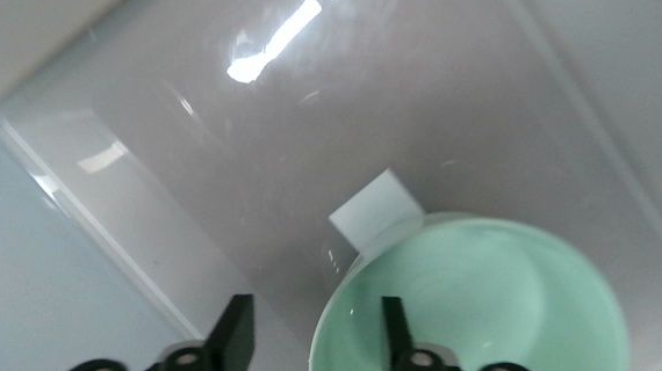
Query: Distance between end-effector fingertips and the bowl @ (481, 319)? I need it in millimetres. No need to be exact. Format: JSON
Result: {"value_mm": 95}
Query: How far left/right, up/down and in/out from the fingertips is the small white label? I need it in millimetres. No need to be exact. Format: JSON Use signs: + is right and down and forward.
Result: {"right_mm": 23, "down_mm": -33, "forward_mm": 45}
